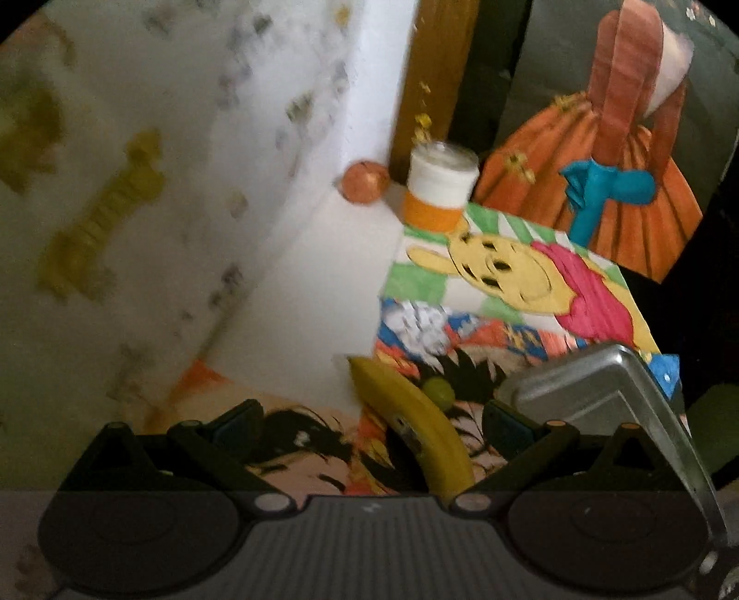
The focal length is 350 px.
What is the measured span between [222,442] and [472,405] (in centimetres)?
20.5

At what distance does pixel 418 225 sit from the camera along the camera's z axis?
0.419m

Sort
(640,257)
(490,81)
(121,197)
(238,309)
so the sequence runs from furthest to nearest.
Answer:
1. (640,257)
2. (490,81)
3. (238,309)
4. (121,197)

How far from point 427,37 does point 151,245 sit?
42.9 cm

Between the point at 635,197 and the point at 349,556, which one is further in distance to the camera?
the point at 635,197

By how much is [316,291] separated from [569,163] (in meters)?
0.615

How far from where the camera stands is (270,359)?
0.252m

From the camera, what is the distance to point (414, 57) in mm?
352

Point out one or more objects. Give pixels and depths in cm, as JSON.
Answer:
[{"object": "patterned cloth", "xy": [139, 185], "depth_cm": 9.9}, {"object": "small round reddish fruit", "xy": [365, 181], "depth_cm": 41.7}, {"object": "yellow banana", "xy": [416, 425], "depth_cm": 20.1}, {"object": "metal tray", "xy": [596, 383], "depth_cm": 27.9}, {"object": "small green fruit", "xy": [439, 390], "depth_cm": 23.7}]

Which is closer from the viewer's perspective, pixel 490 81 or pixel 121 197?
pixel 121 197

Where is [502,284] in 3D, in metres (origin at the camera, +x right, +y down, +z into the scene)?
(0.150, -0.041, 0.375)

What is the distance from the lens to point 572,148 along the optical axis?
555 millimetres

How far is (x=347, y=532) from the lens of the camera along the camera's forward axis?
5.2 centimetres

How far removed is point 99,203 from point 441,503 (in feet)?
0.428

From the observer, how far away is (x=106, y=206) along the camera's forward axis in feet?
0.281

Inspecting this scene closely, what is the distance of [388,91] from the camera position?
1.304ft

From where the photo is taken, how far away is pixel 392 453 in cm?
21.6

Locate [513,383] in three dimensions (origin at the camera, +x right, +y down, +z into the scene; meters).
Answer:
(0.115, 0.052, 0.259)
